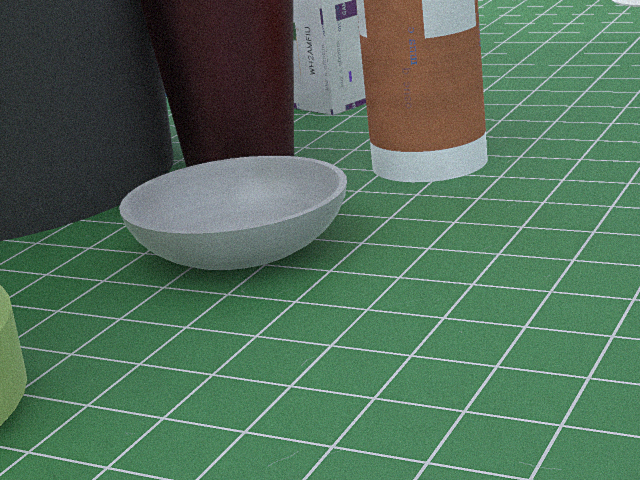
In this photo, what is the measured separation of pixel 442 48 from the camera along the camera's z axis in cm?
54.4

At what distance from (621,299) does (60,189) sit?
268 mm

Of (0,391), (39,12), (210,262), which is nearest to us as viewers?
(0,391)

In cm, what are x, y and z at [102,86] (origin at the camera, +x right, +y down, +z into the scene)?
(-10.2, -7.2, 56.2)

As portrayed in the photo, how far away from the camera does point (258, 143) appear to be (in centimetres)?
57.8

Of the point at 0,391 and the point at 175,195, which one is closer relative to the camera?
the point at 0,391

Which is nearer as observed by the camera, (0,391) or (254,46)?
(0,391)

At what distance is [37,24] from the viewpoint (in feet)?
1.742

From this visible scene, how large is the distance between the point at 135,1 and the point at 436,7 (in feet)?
0.487

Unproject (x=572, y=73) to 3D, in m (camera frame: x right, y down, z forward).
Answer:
(0.153, -0.101, 0.725)

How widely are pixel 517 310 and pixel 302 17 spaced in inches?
12.28

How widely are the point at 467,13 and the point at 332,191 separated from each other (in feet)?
0.359

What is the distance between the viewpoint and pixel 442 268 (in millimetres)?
467

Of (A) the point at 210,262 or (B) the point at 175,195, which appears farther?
(B) the point at 175,195

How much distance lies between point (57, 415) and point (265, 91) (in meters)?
0.229

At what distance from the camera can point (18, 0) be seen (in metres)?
0.523

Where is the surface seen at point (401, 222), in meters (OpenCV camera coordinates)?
(0.035, -0.008, 0.519)

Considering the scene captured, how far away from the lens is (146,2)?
0.560 m

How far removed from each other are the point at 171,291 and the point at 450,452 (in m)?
0.169

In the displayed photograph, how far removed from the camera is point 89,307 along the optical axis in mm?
469

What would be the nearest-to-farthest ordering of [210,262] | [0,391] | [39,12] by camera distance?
[0,391]
[210,262]
[39,12]

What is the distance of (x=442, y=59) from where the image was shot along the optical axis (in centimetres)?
54.5

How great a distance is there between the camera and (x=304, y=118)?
0.695m
